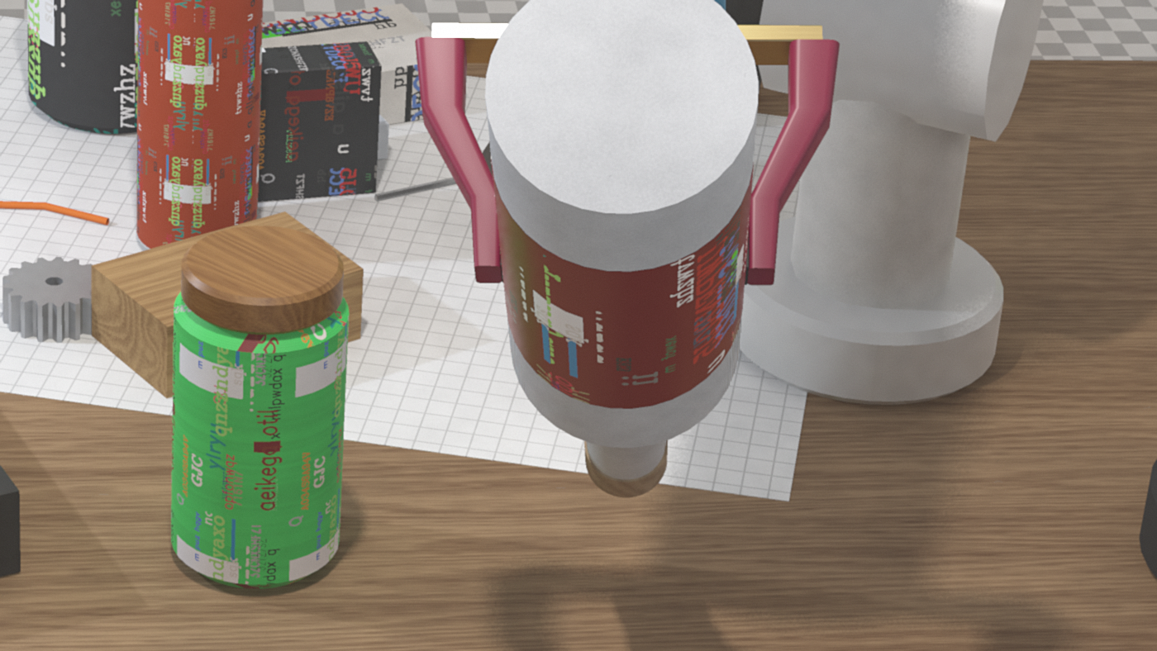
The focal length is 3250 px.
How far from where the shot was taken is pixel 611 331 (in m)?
0.97

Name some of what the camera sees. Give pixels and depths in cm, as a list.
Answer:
- gear (49,299): 135.7 cm
- bottle (623,218): 89.3 cm

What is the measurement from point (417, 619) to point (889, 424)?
0.25 m

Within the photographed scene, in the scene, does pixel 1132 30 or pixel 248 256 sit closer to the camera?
pixel 248 256

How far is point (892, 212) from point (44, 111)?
429 millimetres

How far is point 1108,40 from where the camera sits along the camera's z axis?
3248 millimetres

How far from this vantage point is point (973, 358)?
137.1 centimetres

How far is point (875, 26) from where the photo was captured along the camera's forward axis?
4.253ft

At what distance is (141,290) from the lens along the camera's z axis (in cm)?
133.6

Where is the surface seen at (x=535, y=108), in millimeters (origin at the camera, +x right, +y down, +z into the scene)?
(-12, -60, 903)

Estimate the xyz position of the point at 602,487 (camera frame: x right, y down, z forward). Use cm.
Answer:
(0.9, 5.8, 117.5)

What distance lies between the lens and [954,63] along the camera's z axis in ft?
4.23

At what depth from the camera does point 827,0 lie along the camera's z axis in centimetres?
130.1

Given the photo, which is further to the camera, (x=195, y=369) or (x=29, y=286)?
(x=29, y=286)

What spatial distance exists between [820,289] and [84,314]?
1.014 ft

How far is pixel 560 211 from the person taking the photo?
2.948 ft

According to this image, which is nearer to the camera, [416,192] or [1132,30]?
[416,192]

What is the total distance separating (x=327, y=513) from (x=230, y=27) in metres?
0.26
